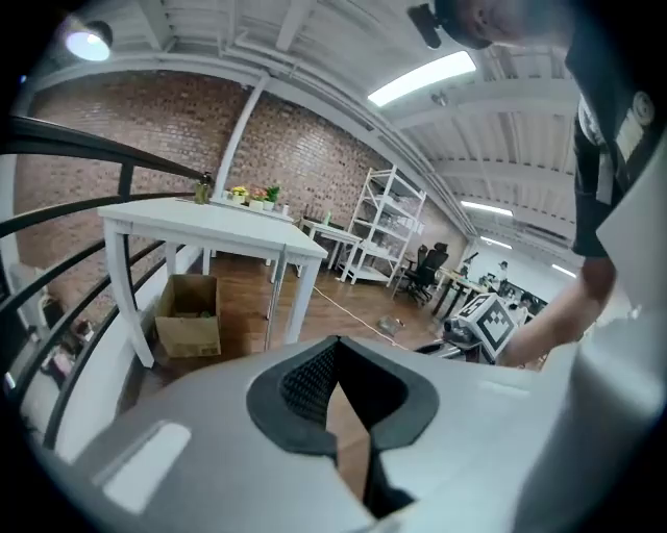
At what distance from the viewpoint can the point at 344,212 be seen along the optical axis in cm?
239.7

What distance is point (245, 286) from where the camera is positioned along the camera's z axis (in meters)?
1.111

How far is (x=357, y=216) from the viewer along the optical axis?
2.482 metres

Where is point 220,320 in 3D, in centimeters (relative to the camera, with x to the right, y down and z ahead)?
(-63.7, 31.4, 73.5)

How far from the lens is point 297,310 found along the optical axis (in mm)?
429

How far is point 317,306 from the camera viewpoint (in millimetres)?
1212

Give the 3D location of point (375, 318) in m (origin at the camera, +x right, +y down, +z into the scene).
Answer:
(0.364, 0.488, 1.349)

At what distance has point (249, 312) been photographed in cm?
88.4

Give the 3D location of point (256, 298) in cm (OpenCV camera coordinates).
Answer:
(-55.9, 24.7, 104.5)

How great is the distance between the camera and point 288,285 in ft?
4.513

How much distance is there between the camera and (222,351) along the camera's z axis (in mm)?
579

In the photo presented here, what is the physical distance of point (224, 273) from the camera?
116.0 cm
